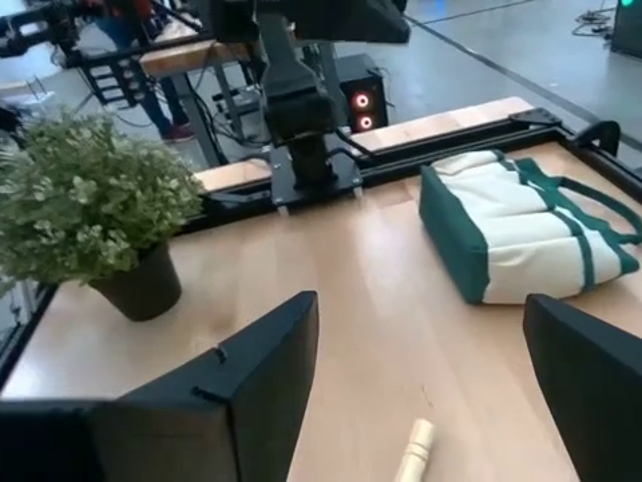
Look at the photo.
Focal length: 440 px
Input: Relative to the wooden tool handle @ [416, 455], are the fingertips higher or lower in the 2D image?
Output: higher
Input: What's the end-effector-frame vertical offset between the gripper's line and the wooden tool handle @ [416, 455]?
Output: down by 19.2 cm
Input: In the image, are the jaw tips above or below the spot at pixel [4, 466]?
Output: above
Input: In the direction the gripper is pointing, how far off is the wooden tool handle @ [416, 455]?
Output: 13.3 cm
